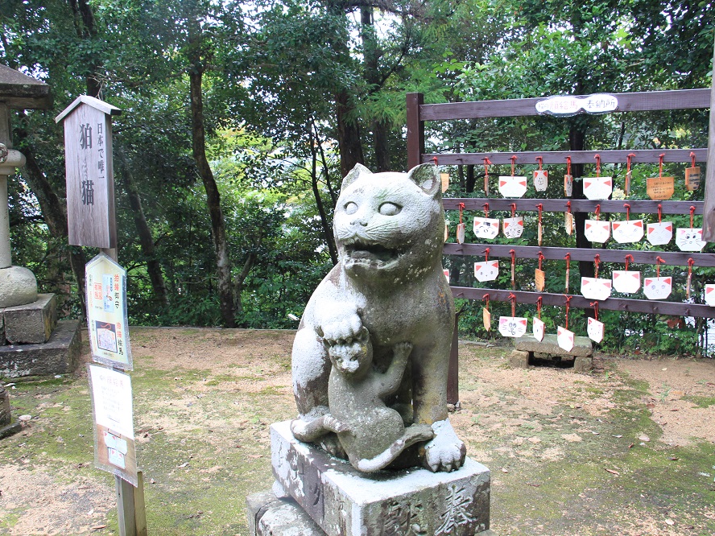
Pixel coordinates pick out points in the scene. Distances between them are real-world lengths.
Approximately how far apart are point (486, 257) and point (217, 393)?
109 inches

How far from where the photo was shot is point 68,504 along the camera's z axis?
376 centimetres

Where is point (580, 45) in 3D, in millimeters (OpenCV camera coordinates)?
(2455, -2455, 6677)

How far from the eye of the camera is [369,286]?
2.38 meters

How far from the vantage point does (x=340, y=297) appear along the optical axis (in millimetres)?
2483

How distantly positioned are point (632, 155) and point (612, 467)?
2.10m

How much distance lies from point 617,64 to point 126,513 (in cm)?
636

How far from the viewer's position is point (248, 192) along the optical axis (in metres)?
12.0

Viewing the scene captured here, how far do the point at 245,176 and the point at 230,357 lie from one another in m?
3.86

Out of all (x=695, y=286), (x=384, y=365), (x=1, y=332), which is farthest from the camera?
(x=695, y=286)

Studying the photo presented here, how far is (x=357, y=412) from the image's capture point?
7.90 ft

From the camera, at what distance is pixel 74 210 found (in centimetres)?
322

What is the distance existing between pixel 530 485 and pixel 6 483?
3.37 metres

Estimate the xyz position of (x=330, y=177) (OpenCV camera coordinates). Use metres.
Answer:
(-0.46, -1.54, 10.37)

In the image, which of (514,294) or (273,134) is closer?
(514,294)

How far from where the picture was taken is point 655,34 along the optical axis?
622 cm

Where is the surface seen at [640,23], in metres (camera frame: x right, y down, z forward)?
(2.91, -2.51, 6.21)

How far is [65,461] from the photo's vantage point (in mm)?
4309

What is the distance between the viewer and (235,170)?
11186mm

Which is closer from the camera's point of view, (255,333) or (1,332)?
(1,332)

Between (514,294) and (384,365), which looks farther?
(514,294)

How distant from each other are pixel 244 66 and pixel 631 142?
4.84 meters

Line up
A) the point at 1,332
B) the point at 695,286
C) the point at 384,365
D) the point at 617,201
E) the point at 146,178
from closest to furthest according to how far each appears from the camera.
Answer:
the point at 384,365 < the point at 617,201 < the point at 1,332 < the point at 695,286 < the point at 146,178
